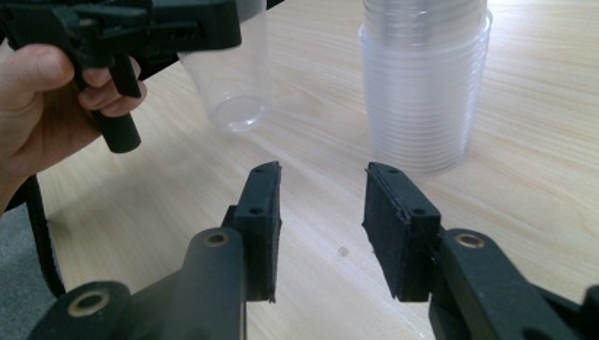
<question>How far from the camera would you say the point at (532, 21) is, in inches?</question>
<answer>Somewhere near 12.8 in.</answer>
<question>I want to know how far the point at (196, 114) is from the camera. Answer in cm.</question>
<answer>35.4 cm from the camera.</answer>
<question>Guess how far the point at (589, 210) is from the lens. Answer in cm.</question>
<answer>Estimated at 17.8 cm.</answer>
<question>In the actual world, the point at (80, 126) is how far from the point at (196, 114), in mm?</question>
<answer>Somewhere around 134 mm.</answer>
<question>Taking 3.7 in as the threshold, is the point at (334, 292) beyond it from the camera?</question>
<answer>Yes.</answer>
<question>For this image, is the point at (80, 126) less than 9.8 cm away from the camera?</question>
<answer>No.</answer>
